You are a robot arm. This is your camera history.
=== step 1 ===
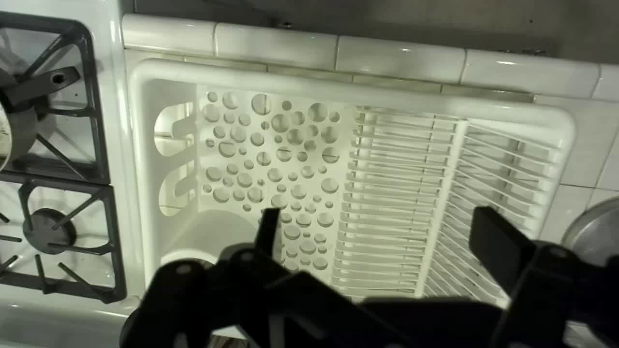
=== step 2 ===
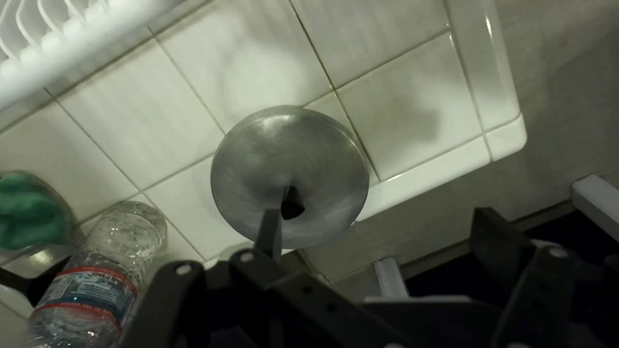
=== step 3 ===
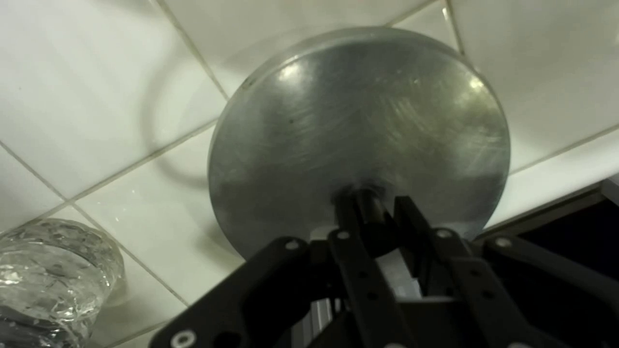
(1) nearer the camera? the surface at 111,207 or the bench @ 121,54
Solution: The bench @ 121,54
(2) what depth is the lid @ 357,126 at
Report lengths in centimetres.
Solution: 16 cm
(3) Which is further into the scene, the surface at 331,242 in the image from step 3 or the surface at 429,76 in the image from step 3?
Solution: The surface at 429,76 in the image from step 3
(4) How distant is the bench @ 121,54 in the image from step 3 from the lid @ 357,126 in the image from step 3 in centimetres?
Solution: 11 cm
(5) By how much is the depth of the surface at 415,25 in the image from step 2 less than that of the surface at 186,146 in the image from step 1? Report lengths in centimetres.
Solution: 18 cm
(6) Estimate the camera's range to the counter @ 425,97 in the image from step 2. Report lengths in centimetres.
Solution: 33 cm
